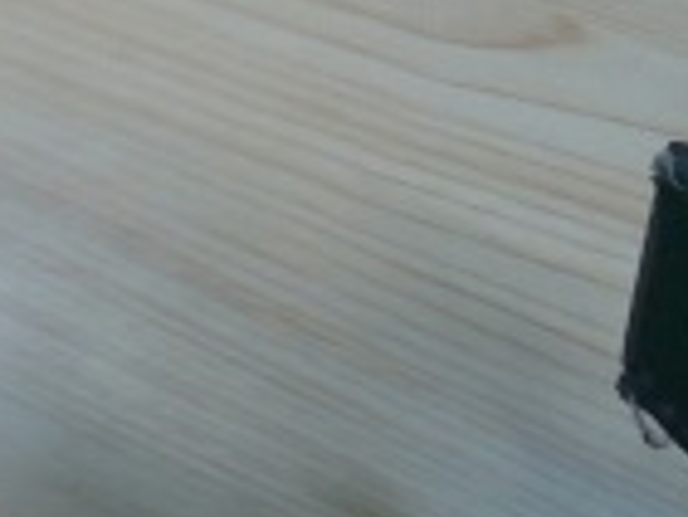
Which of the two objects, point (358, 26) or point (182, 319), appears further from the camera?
point (358, 26)

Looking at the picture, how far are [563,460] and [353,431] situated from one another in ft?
0.083

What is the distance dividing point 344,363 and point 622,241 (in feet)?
0.149

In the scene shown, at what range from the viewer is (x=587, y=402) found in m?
0.143

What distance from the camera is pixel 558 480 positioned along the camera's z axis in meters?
0.137

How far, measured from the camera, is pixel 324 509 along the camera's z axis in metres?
0.127

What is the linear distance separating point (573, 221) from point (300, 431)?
0.170 ft

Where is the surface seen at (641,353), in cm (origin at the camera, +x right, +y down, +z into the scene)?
(2.5, 0.8, 10.3)

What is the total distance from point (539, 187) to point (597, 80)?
0.025 meters

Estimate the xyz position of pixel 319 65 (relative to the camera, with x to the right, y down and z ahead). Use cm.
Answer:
(-0.4, -2.9, 16.1)

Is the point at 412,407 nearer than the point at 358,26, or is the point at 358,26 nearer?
the point at 412,407

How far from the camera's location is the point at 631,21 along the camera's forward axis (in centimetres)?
18.1

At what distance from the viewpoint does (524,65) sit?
0.559 feet

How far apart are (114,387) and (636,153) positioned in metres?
0.085

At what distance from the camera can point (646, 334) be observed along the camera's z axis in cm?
10.3

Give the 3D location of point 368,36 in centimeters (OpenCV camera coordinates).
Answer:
(0.3, -3.4, 16.6)

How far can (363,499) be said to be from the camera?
0.129 m

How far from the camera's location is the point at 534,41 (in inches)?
6.85

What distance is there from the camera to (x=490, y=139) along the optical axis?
0.162 m

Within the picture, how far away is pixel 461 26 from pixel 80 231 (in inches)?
2.81
